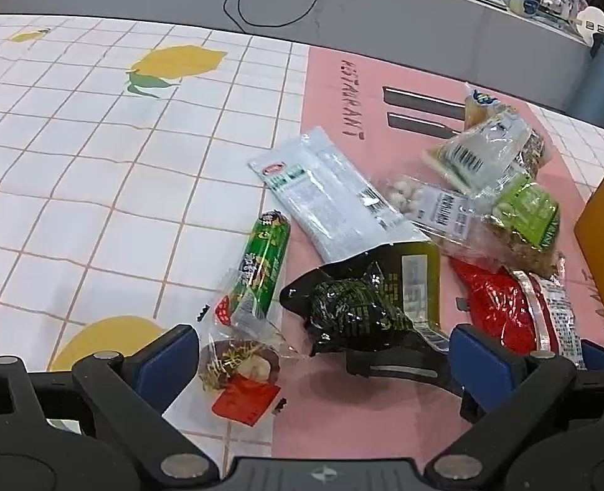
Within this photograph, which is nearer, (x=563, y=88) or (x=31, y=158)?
(x=31, y=158)

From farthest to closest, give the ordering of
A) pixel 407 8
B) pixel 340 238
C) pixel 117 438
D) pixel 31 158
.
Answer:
pixel 407 8 > pixel 31 158 > pixel 340 238 > pixel 117 438

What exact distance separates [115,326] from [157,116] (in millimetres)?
194

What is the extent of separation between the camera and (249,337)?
0.200m

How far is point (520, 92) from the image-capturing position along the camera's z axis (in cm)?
145.2

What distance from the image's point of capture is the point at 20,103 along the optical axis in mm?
346

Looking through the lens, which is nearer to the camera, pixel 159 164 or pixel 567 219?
pixel 159 164

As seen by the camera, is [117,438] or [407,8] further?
[407,8]

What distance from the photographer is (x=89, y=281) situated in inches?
9.73

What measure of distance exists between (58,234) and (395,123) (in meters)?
0.299

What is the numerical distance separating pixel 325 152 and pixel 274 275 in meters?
0.113

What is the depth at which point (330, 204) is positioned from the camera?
288mm

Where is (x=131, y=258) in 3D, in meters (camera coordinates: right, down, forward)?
(-0.101, 0.009, 0.263)

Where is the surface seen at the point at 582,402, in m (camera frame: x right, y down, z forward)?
(0.057, 0.033, 0.079)

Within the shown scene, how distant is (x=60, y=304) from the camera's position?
0.763ft

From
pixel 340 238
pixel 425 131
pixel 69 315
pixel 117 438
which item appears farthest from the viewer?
pixel 425 131

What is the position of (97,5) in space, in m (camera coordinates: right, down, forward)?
(-0.700, -0.790, 1.304)

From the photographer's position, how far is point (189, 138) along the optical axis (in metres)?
0.344

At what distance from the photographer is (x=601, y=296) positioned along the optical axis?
0.998ft

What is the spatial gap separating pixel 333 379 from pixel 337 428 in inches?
1.06

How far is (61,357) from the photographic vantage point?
0.212m

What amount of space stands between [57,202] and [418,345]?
0.244 meters

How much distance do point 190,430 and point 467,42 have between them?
4.870 feet
